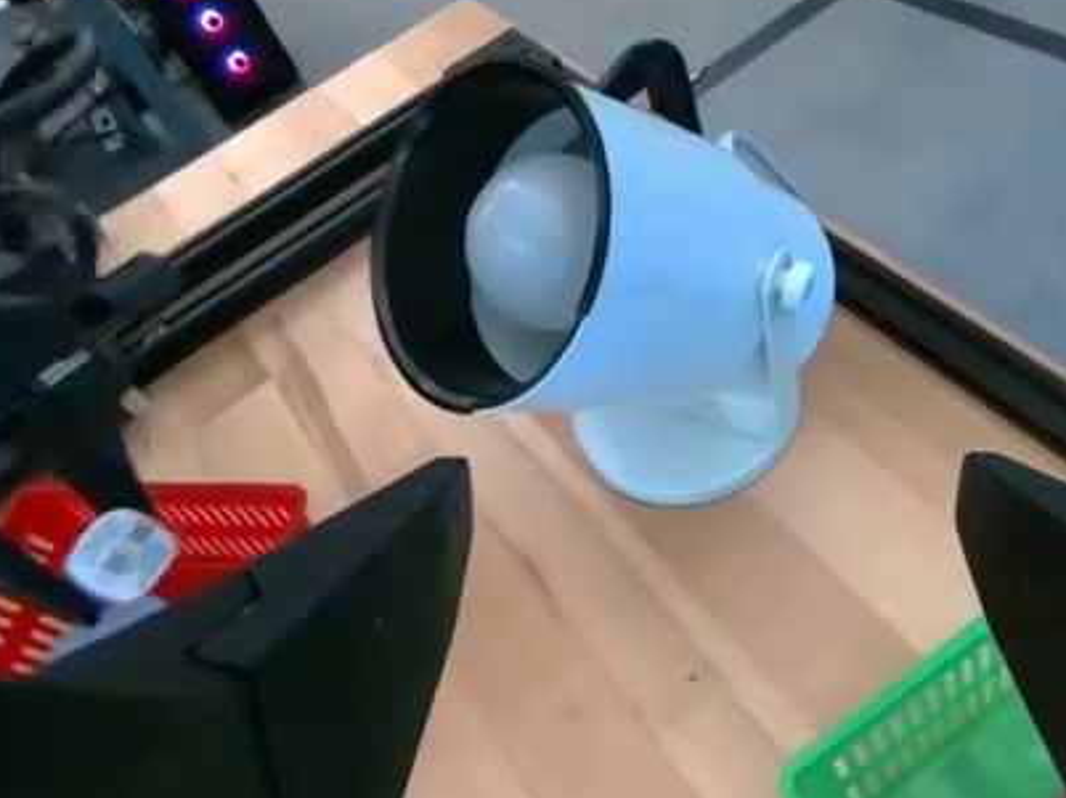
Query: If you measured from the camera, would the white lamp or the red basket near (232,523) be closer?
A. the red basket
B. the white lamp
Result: B
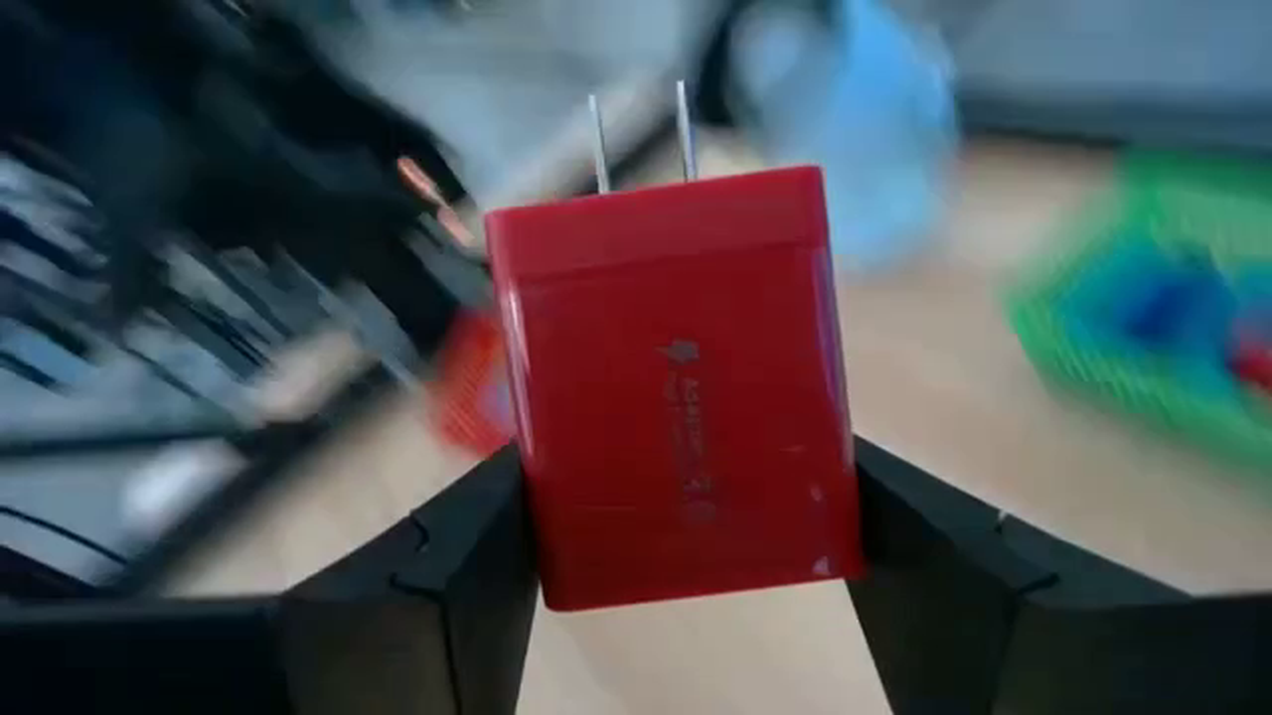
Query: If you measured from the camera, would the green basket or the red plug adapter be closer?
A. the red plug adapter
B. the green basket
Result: A
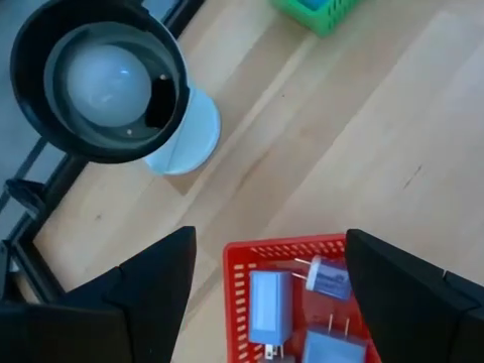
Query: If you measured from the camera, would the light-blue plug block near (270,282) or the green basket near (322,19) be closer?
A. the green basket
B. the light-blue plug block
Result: B
